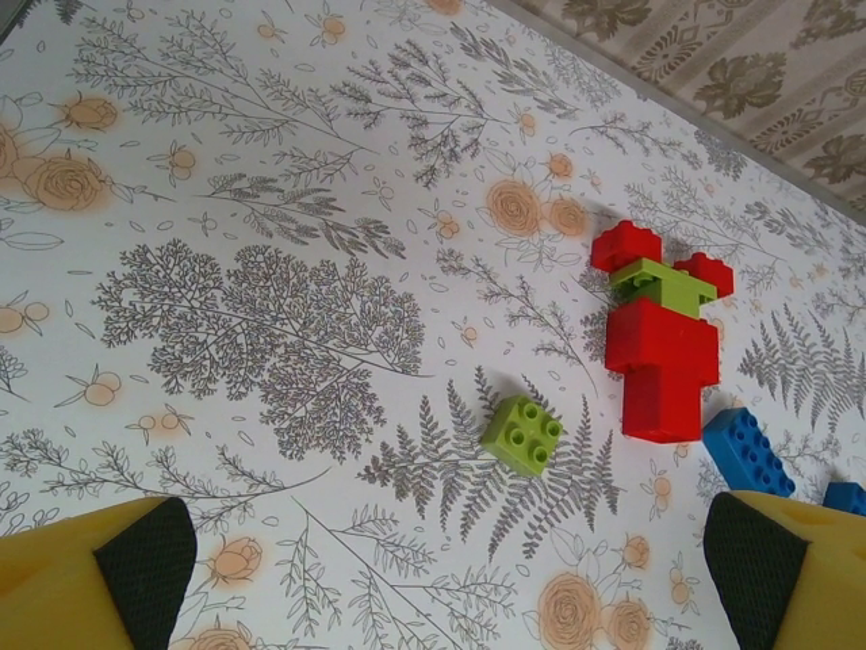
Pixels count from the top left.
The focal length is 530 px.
Operator: if the hand moves 0.06m straight ahead, does it still fall short of the small green brick seen at <522, 434>
True or false?
Robot: True.
Operator: How far must I translate sideways so my jaws align with the small green brick seen at <522, 434>?
Robot: 0.042m right.
